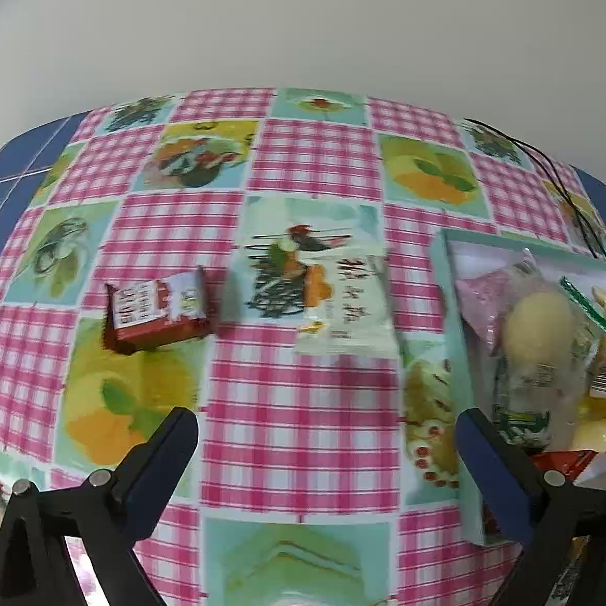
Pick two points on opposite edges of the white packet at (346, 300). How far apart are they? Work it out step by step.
Real span: about 5.5 cm
Endpoints: (304, 298), (388, 302)
Span in the image = sqrt((388 - 304)^2 + (302 - 298)^2) = 84 px
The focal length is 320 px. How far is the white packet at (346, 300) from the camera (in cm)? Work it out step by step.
Distance = focal length * real span / span in the image = 320 * 5.5 / 84 = 21.0 cm
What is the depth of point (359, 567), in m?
0.15
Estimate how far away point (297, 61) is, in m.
0.31
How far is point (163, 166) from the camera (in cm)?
26.1
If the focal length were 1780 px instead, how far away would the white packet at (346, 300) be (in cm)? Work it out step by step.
Distance = focal length * real span / span in the image = 1780 * 5.5 / 84 = 116.5 cm
